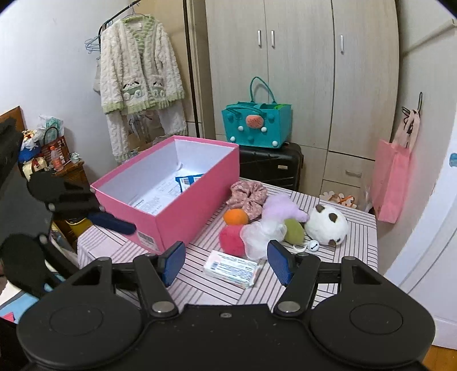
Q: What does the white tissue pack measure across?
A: 4.3 centimetres.
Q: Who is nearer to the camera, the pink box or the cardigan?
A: The pink box.
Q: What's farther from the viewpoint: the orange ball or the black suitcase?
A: The black suitcase.
